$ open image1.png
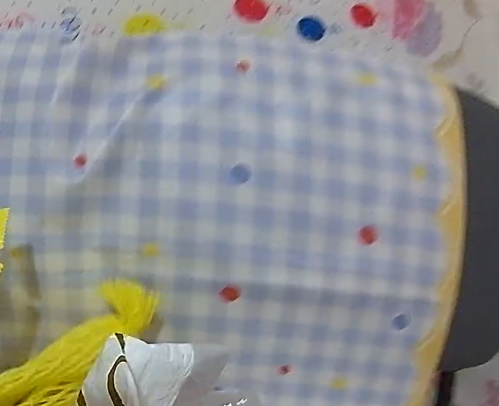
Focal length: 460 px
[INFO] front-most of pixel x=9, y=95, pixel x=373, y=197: pixel x=9, y=95
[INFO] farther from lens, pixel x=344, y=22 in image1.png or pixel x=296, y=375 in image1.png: pixel x=344, y=22 in image1.png
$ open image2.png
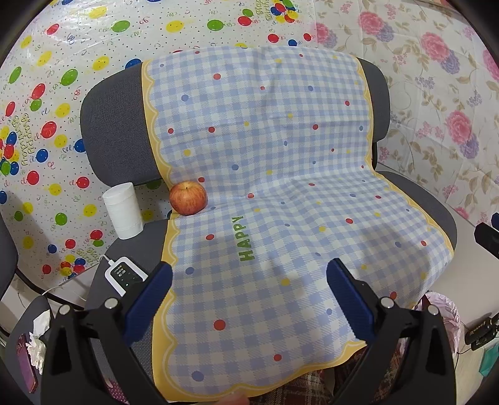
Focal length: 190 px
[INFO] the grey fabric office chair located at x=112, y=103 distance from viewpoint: 11.1 inches
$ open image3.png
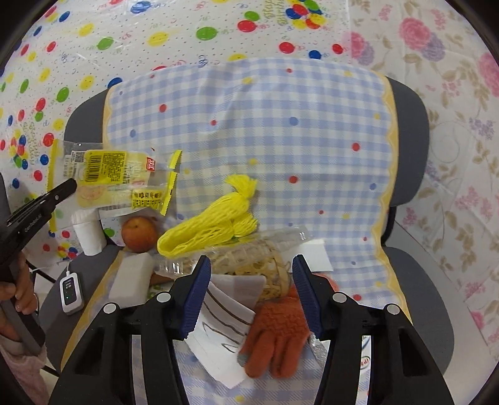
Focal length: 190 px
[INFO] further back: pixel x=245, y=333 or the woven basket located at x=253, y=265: the woven basket located at x=253, y=265
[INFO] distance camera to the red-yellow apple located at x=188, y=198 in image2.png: 15.0 inches
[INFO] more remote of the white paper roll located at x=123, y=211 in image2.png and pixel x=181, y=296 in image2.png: the white paper roll located at x=123, y=211 in image2.png
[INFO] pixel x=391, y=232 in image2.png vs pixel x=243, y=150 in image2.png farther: pixel x=243, y=150 in image2.png
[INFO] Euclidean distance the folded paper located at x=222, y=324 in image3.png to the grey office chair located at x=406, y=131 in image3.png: 16.9 inches
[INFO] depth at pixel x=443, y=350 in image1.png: 15.9 inches
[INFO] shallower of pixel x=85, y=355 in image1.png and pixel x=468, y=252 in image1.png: pixel x=85, y=355 in image1.png
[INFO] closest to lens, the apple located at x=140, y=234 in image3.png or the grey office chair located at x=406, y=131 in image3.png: the grey office chair
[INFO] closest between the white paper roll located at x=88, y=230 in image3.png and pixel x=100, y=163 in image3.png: pixel x=100, y=163 in image3.png
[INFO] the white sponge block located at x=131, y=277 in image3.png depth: 10.8 inches
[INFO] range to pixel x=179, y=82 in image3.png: 9.7 inches
